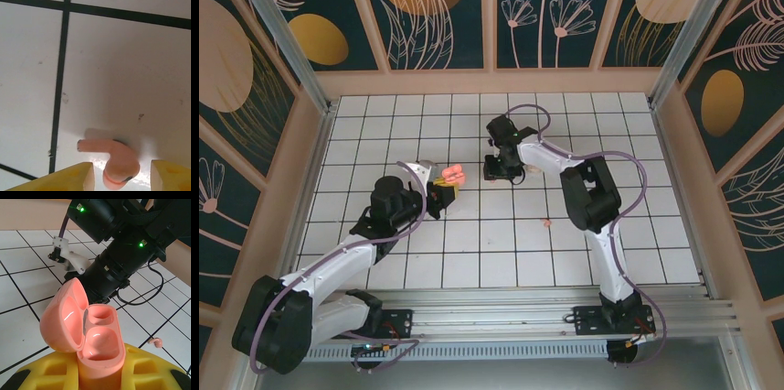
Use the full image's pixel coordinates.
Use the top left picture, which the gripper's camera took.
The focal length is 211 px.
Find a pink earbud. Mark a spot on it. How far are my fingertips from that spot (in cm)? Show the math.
Where the fingertips would meet: pixel (121, 172), depth ≈ 9.3 cm
Pink earbud: pixel (112, 163), depth ≈ 9.6 cm
Ahead = object depth - fingertip depth = 9.6 - 9.3 = 0.3 cm
Right of the fingertips ≈ -0.4 cm
Down from the fingertips ≈ -0.3 cm
Straight-line distance = sqrt(ahead^2 + right^2 + down^2) = sqrt(0.3^2 + (-0.4)^2 + (-0.3)^2) = 0.6 cm
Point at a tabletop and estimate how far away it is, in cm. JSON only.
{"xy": [186, 71], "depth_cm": 8.9}
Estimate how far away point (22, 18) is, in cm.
10.6
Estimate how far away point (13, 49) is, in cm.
11.1
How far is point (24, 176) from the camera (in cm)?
12.9
